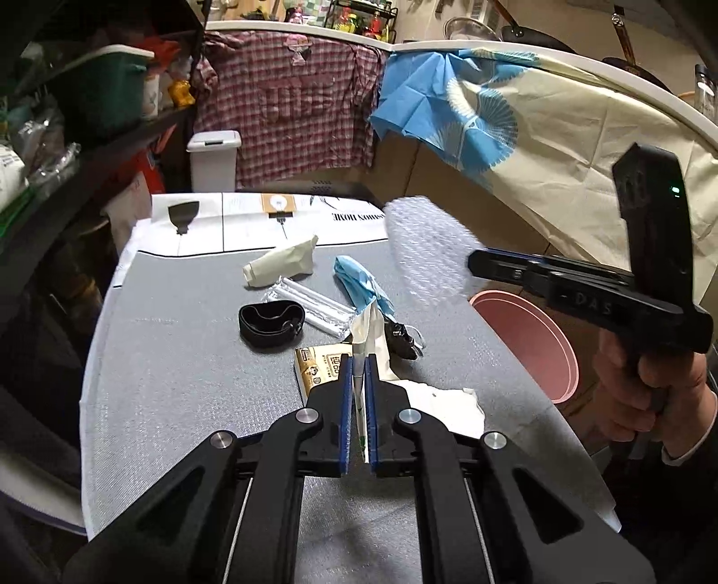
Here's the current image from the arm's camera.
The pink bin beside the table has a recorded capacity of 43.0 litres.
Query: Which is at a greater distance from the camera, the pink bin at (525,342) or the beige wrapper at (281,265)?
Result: Between the pink bin at (525,342) and the beige wrapper at (281,265), the greater distance from the camera belongs to the pink bin.
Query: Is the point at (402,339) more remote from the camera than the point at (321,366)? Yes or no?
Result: Yes.
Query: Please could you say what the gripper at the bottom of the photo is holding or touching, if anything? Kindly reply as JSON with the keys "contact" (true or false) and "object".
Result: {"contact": true, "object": "cream-coloured crumpled wrapper or paper"}
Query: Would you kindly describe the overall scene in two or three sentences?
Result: A table with a grey cover holds a small group of crumpled wrappers, papers and a black cup-like object, with black gripper jaws reaching in from the bottom. On the right, a hand holds a second black gripper that has a piece of translucent bubbly wrap in its jaws, near a pink bin. Cloths hang along the back, and cluttered shelves stand on the left.
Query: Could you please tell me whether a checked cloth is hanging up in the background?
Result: Yes, it is.
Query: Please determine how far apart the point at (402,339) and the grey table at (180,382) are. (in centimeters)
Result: Taking depth into account, the point at (402,339) and the grey table at (180,382) are 21.2 centimetres apart.
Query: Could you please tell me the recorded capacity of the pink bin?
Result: 43.0 litres
